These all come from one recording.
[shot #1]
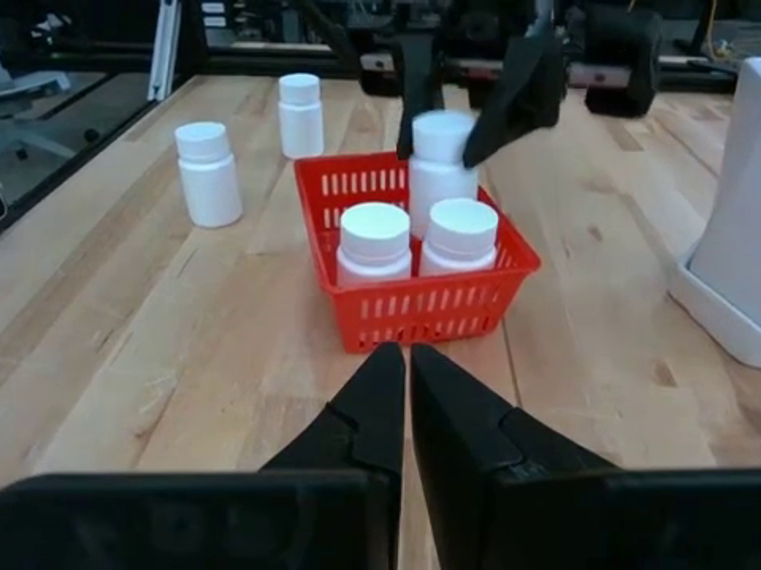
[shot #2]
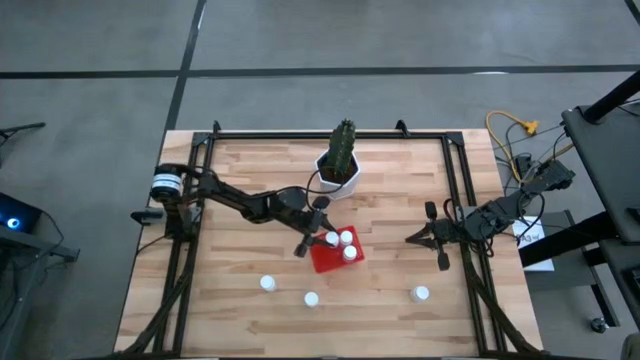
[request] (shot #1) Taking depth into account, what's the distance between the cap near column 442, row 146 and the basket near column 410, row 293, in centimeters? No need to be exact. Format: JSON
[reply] {"estimate_cm": 9}
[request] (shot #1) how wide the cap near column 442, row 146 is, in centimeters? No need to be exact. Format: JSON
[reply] {"estimate_cm": 3}
